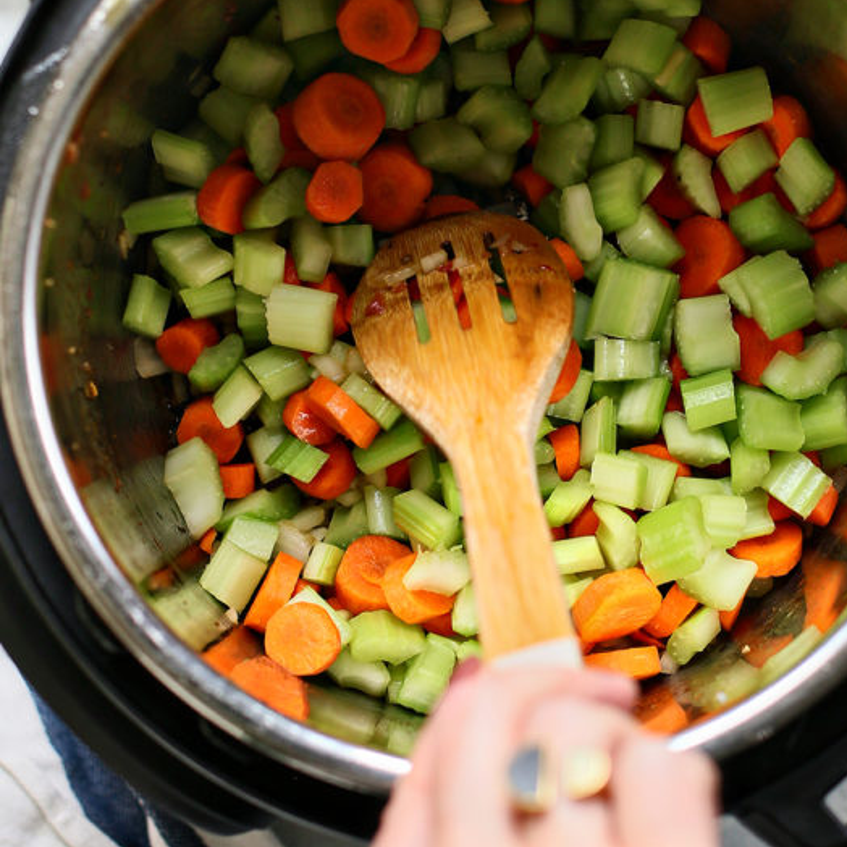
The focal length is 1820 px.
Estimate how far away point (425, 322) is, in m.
0.479
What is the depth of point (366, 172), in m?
0.496
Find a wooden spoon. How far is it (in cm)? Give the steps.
Pixel: (480, 400)
Opposite edges: (445, 219), (540, 661)
Size in the image = √((540 − 445)² + (661 − 219)²) = 452 px
Actual size ≈ 11.8 cm
Depth = focal length × actual size ÷ size in the image = 1820 × 11.8 ÷ 452 = 47.5 cm
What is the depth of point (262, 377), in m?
0.498
